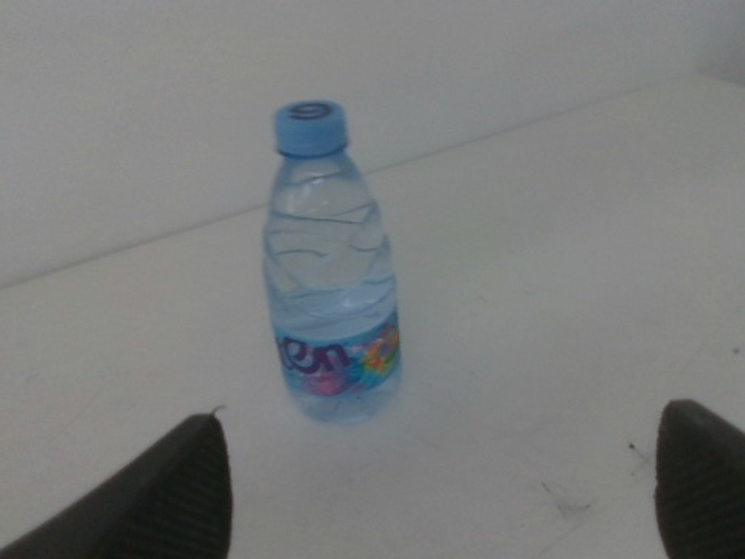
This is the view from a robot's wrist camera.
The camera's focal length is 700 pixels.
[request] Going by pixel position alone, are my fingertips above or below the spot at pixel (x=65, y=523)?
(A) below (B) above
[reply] (B) above
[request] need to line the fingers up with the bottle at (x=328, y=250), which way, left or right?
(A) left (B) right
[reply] (A) left
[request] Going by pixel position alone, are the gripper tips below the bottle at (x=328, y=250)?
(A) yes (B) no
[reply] (A) yes
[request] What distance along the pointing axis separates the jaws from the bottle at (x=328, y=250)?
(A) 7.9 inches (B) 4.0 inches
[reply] (A) 7.9 inches
